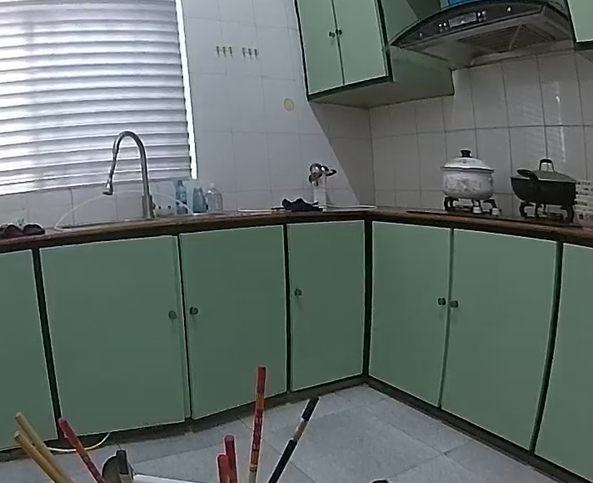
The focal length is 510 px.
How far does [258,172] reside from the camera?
2.565m

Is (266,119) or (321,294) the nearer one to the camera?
(321,294)

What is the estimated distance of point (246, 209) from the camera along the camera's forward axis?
2531 millimetres

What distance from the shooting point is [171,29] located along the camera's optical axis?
2.301 meters

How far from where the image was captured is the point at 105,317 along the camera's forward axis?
5.319ft

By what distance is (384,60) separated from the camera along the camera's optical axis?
2177 millimetres

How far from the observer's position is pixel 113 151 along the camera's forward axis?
2165 millimetres

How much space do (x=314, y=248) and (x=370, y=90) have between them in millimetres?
890

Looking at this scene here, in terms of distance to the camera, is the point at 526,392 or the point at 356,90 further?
the point at 356,90

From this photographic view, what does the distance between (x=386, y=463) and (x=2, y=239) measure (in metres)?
1.498

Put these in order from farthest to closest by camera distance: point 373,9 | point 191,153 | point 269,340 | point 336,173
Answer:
point 336,173
point 191,153
point 373,9
point 269,340

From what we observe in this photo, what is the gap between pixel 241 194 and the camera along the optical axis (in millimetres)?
2517

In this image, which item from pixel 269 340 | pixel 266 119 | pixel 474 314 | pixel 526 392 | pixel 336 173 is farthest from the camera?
pixel 336 173

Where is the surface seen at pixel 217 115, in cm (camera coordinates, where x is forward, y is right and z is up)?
(243.5, -35.5, 61.7)

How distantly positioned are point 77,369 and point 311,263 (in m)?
1.015

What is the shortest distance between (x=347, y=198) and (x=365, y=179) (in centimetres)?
17.4

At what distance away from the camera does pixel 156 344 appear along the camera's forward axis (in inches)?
67.63

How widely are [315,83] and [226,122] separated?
53.7cm

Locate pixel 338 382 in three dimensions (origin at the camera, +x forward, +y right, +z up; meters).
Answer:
(2.248, 0.203, -0.618)

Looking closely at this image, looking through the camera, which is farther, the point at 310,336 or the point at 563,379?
the point at 310,336

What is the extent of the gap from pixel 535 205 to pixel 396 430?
3.252ft

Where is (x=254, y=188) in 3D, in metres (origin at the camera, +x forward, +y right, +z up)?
(2.555, -0.203, 0.261)

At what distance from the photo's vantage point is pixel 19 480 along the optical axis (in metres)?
1.351
